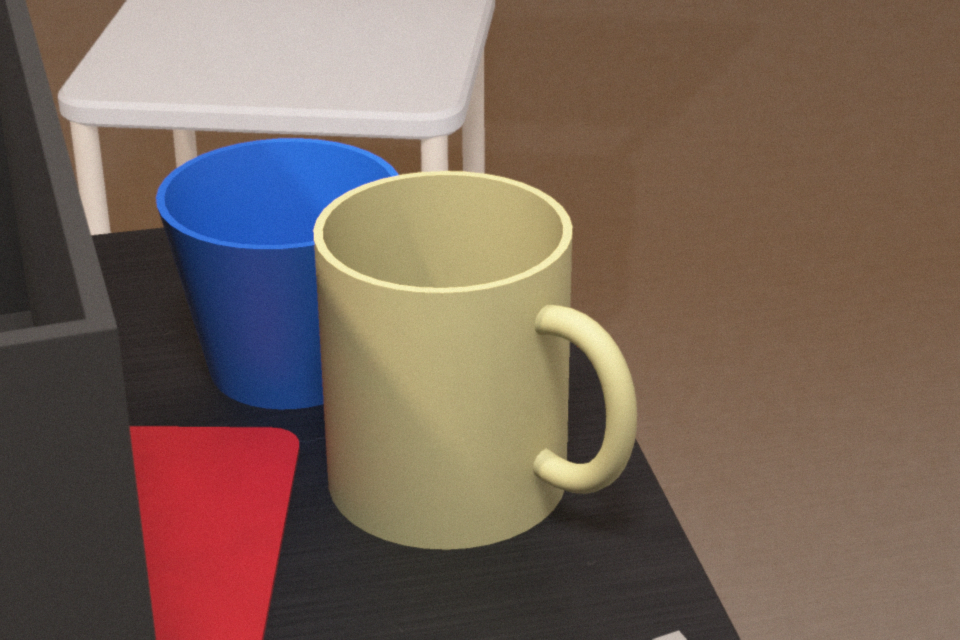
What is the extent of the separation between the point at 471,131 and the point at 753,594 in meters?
0.721

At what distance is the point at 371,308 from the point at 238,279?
93 millimetres

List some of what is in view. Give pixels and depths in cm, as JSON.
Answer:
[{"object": "mug", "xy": [456, 360], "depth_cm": 58.5}]

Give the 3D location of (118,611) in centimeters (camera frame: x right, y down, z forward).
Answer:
(-7.0, 5.6, 35.4)

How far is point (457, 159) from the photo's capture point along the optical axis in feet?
9.387

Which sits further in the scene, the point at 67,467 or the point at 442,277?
the point at 442,277

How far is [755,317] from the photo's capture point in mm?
2441

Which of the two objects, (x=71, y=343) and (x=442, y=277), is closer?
(x=71, y=343)

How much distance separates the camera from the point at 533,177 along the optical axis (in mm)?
2805

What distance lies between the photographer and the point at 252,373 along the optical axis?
688 mm

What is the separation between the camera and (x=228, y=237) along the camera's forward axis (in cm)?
72.6

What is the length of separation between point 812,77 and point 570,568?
2.621 metres

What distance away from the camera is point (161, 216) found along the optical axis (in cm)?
67.1

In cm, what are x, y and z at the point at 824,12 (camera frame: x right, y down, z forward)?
(63.9, -57.0, 338.9)

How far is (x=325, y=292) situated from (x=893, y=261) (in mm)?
2073

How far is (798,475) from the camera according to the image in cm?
213.1

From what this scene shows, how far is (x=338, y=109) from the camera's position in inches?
75.28

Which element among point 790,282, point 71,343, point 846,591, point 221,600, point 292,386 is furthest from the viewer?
point 790,282
